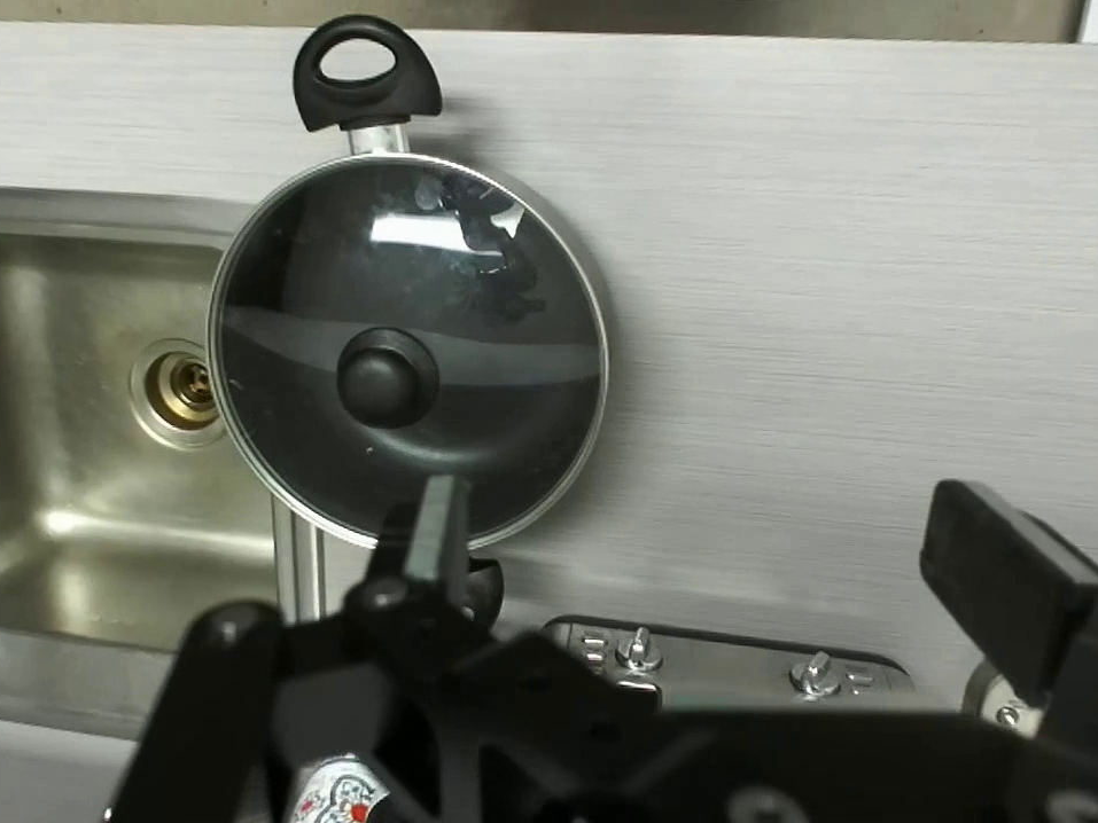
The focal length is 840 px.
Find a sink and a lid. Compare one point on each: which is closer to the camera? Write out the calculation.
Sink: at (40, 675), depth ≈ 76.3 cm
Lid: at (413, 352), depth ≈ 46.0 cm
Depths: 46.0 < 76.3
Closer to the camera: lid
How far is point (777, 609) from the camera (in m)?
0.633
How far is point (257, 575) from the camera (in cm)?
78.3
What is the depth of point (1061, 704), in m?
0.090
